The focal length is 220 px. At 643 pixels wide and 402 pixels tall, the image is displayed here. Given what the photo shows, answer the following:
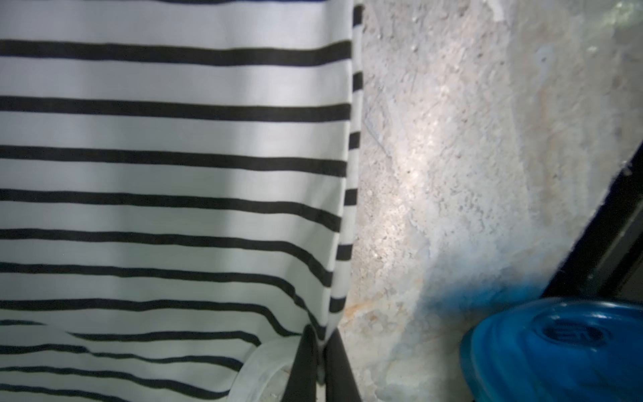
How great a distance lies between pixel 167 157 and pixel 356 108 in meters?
0.08

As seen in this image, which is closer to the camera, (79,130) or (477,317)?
(79,130)

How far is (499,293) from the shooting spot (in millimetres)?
116

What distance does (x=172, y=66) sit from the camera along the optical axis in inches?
3.41

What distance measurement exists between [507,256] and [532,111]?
62mm

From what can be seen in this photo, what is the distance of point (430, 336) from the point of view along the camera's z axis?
0.410ft

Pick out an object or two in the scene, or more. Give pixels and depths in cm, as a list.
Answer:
- blue lid (557, 348): 8.8 cm

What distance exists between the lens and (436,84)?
0.288 feet

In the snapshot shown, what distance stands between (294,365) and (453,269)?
8.7 cm

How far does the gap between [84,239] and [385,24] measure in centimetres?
15.9

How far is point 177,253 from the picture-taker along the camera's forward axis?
111 millimetres

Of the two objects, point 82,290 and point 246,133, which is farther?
point 82,290

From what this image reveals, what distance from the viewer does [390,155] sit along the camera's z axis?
96 millimetres

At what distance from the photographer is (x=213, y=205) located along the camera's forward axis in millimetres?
104

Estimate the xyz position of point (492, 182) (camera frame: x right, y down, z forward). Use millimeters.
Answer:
(77, -10, 99)

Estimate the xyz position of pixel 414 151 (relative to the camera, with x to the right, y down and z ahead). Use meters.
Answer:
(0.041, -0.021, 0.095)

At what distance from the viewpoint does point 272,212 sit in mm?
106
